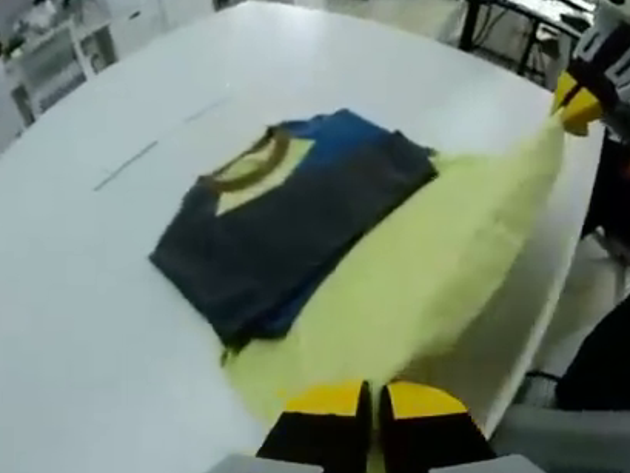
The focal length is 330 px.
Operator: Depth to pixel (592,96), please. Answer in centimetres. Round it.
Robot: roughly 17 cm
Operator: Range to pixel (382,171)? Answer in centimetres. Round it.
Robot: roughly 37 cm
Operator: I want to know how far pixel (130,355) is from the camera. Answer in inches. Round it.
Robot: roughly 11 in
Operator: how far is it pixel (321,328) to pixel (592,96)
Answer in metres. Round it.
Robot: roughly 0.30 m
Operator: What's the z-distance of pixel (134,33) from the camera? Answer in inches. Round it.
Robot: roughly 65 in
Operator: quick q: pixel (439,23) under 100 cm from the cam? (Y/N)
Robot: N
